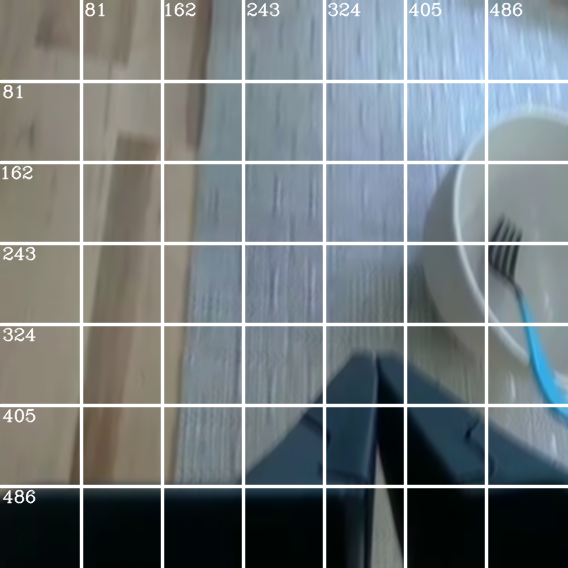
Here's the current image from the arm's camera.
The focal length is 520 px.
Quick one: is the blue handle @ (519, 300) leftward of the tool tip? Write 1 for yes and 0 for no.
0
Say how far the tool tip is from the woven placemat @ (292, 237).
18.1 centimetres from the fingertips.
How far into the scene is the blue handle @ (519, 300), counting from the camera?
27.6 centimetres, roughly.
